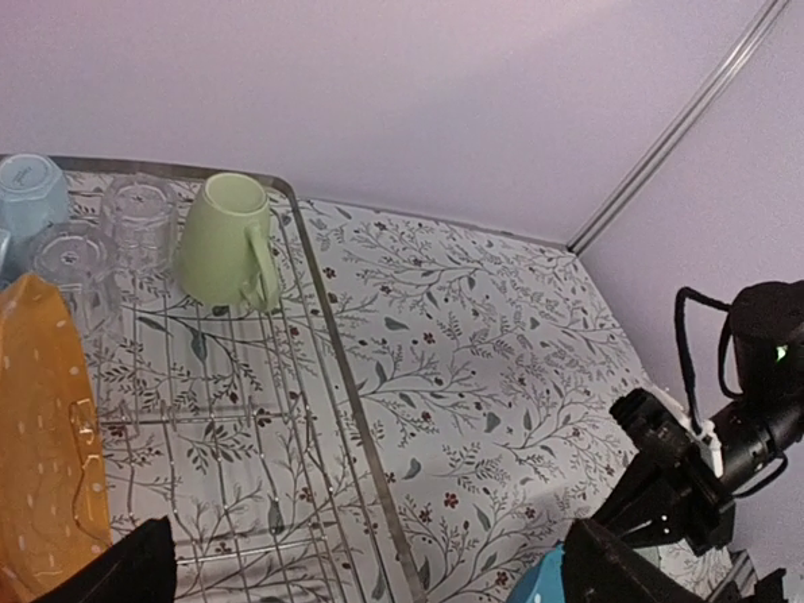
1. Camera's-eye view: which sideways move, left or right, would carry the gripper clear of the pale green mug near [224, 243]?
Right
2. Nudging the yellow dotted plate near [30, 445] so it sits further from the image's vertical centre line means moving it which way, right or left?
Left
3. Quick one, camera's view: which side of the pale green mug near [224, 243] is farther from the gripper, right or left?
Left
